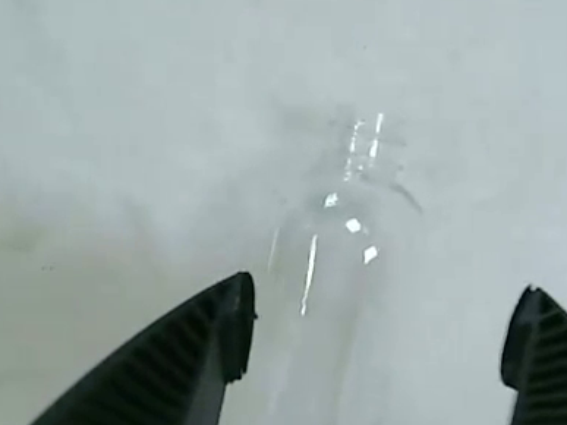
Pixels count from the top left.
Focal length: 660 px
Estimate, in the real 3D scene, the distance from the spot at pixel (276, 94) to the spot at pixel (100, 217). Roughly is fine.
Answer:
~2 inches
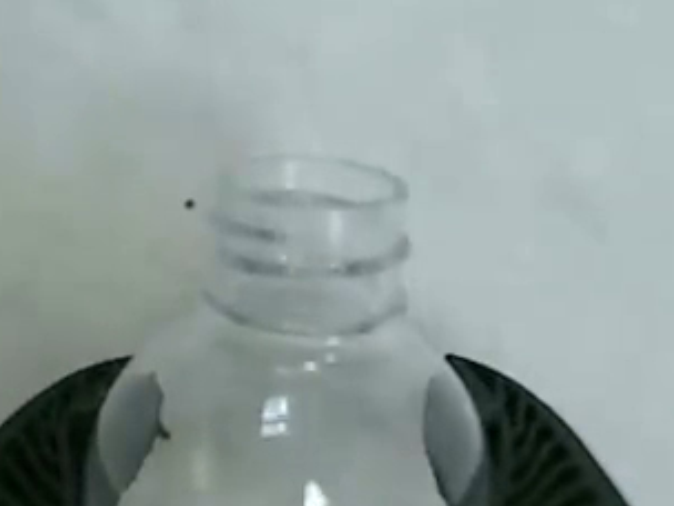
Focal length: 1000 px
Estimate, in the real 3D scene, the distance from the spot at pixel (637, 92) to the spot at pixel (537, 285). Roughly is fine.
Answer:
~1 inch
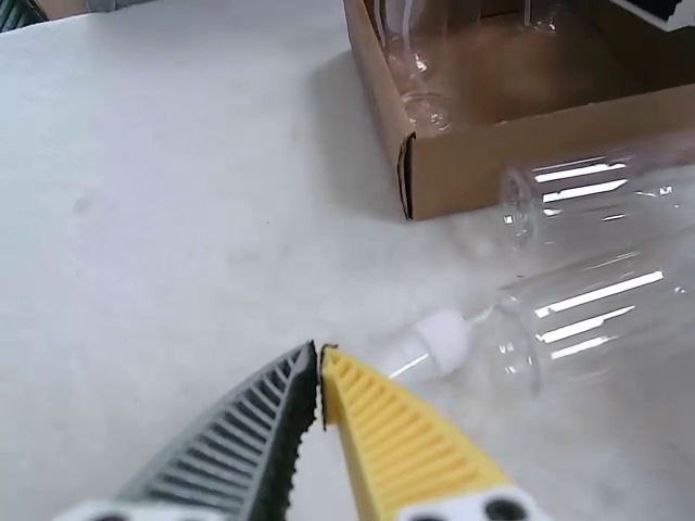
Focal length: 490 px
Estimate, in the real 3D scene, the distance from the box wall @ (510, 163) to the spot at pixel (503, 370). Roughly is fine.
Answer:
~4 inches
